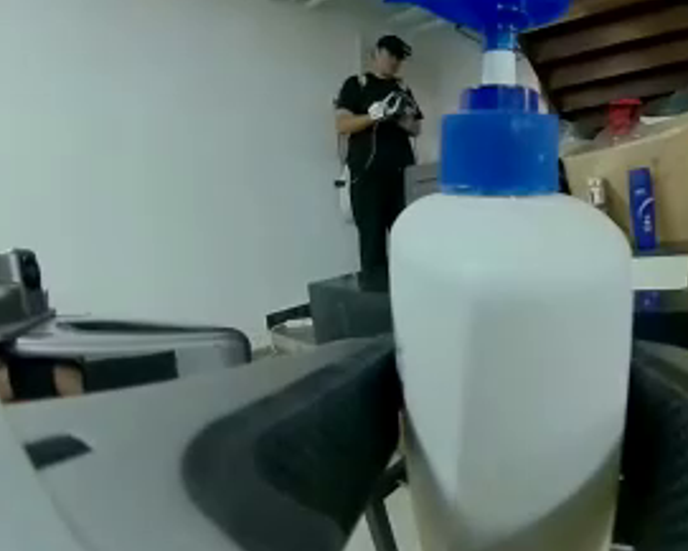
Question: Which is farther out, the bottle @ (503,293) or the spot at (646,52)?
a. the bottle @ (503,293) b. the spot at (646,52)
Answer: b

Question: Which is farther out, the spot at (526,453) or the spot at (412,74)?
a. the spot at (412,74) b. the spot at (526,453)
Answer: a

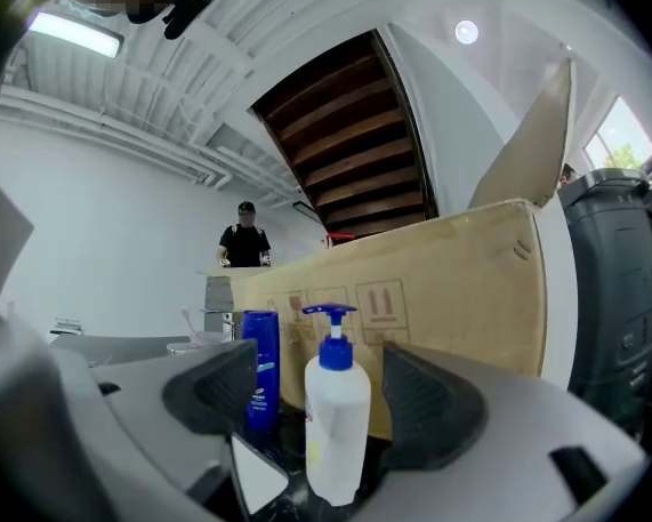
Question: Which is farther out, the spot at (233,128) or the spot at (268,186)?
a. the spot at (233,128) b. the spot at (268,186)
Answer: b

Question: Which is farther out, the spot at (278,145) or the spot at (364,126)?
a. the spot at (364,126) b. the spot at (278,145)
Answer: b

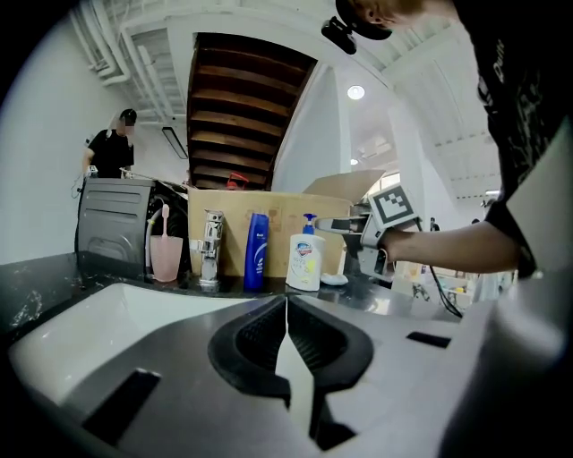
Question: Which is farther out, the spot at (232,143) or the pump bottle @ (306,260)?
a. the spot at (232,143) b. the pump bottle @ (306,260)
Answer: a

Question: Which is farther out, the spot at (261,283) or the spot at (301,173)?
a. the spot at (261,283) b. the spot at (301,173)
Answer: b

